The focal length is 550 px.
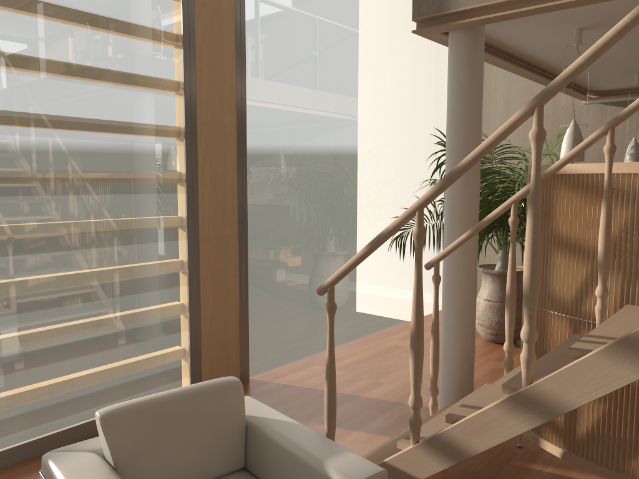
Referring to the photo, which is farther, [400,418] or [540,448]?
[400,418]

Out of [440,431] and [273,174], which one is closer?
[440,431]

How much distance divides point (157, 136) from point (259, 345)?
1.83m

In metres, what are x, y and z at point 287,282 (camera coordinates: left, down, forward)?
(0.26, 0.36, 4.65)

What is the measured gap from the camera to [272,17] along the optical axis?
4307 mm

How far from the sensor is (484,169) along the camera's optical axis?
17.3 feet

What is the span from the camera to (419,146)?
20.1 ft

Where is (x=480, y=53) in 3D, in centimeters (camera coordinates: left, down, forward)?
(-91, -105, 313)

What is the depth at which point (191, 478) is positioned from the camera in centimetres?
208

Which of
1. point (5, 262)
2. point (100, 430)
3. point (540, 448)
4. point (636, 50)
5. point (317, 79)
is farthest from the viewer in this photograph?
point (317, 79)

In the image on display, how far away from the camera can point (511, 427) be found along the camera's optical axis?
6.06ft

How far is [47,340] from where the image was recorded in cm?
314

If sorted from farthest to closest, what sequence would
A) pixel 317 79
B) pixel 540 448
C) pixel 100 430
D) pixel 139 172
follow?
pixel 317 79
pixel 139 172
pixel 540 448
pixel 100 430

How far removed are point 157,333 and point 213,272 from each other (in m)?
0.59

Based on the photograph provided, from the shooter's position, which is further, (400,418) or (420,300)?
(400,418)

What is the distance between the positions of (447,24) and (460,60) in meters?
0.22

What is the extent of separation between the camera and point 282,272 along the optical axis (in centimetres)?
459

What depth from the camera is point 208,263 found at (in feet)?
13.0

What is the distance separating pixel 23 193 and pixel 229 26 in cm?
188

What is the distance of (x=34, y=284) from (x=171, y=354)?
1.06 metres

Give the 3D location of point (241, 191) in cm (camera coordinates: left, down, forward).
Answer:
(59, -36, 416)

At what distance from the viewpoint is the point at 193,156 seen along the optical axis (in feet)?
12.5

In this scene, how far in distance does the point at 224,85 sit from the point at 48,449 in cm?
260
